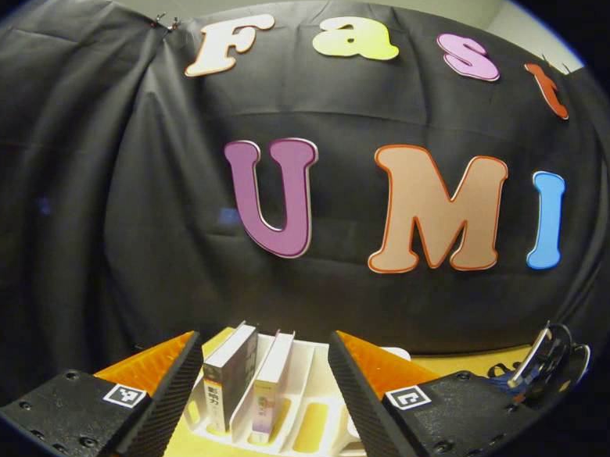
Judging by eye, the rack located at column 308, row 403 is 40.3 cm from the camera.
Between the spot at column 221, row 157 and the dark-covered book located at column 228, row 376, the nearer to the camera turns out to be the dark-covered book located at column 228, row 376.
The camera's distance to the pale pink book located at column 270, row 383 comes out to 23.2 cm.
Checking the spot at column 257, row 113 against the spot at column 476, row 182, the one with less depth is the spot at column 476, row 182.
